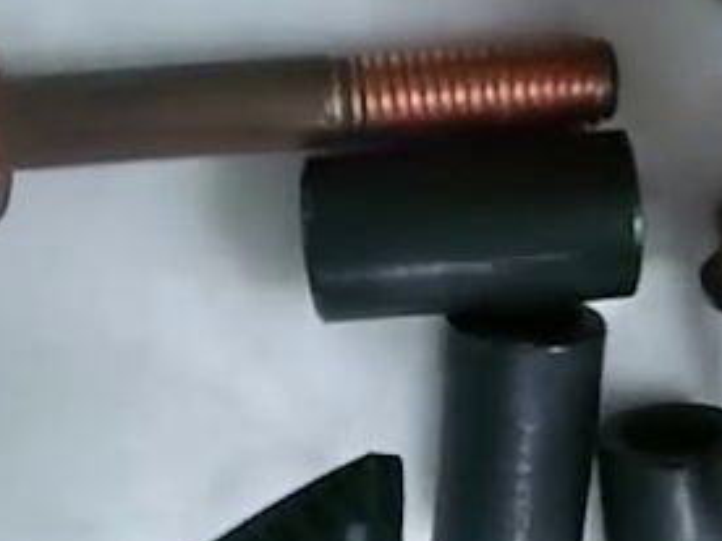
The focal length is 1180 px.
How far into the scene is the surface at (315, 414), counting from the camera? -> Approx. 5.5 in.
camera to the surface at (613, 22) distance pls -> Approx. 4.9 in.
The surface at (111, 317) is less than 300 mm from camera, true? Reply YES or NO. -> YES.
